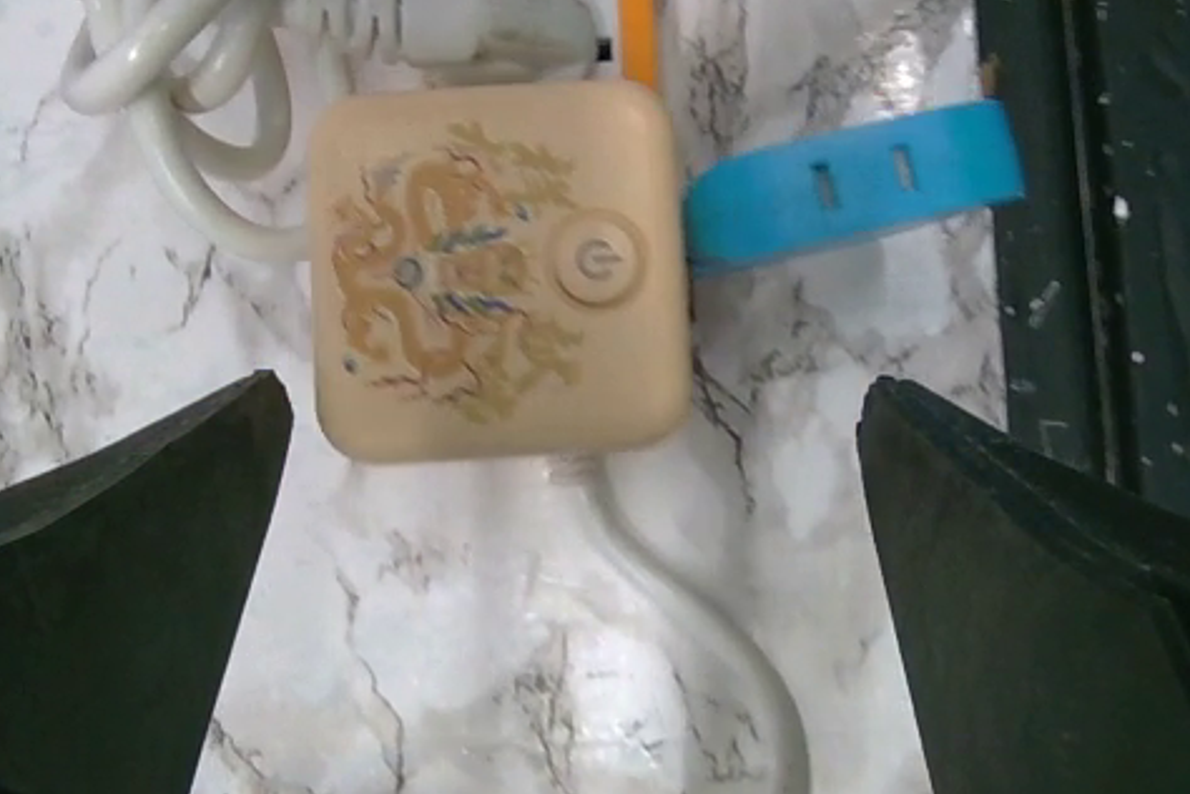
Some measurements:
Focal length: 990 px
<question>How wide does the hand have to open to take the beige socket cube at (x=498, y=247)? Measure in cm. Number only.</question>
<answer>5.6</answer>
